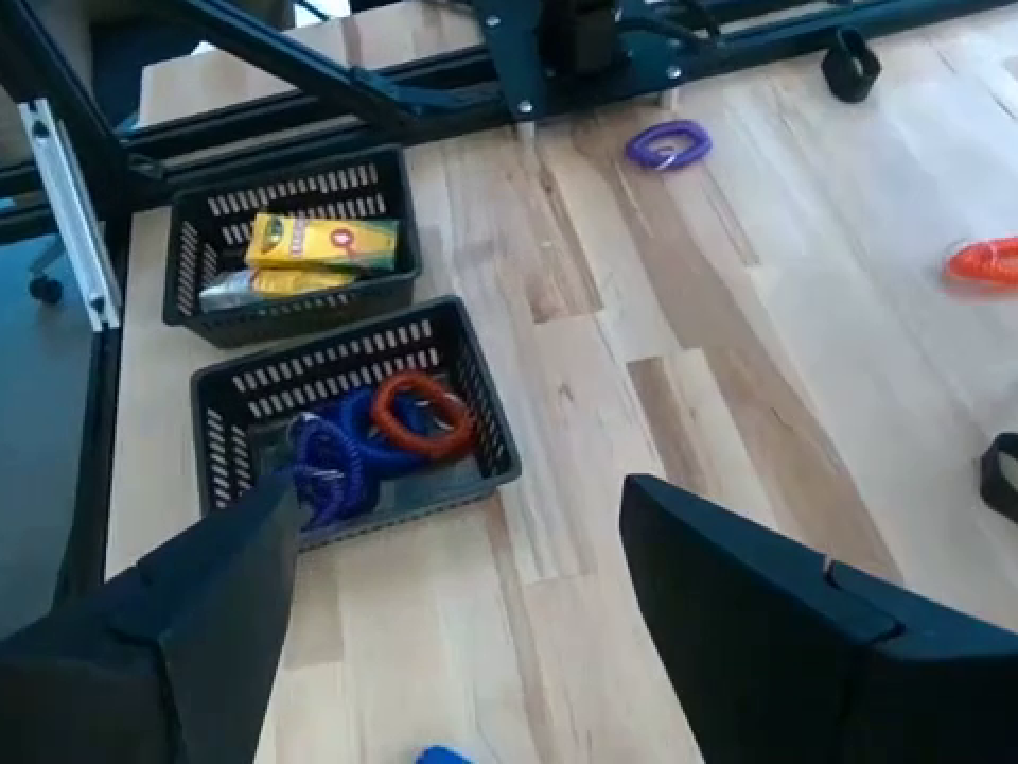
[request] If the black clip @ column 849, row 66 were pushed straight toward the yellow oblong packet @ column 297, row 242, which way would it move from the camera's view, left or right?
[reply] left
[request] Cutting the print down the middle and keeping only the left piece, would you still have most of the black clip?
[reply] no
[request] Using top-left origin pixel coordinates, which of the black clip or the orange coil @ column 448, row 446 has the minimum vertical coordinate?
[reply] the black clip
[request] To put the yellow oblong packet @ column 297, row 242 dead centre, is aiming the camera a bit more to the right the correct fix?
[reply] no
